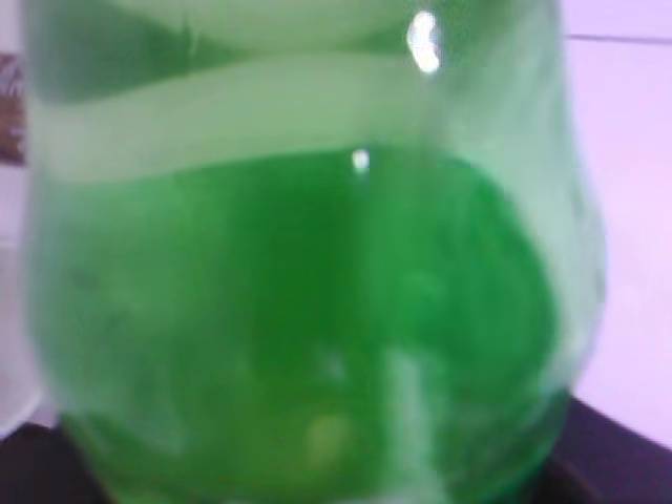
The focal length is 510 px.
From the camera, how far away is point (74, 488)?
5.7 cm

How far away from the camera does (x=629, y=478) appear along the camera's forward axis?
0.189 ft

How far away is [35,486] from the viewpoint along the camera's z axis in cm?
5.8

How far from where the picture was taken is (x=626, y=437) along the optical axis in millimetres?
68

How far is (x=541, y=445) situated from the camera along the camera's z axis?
0.216ft
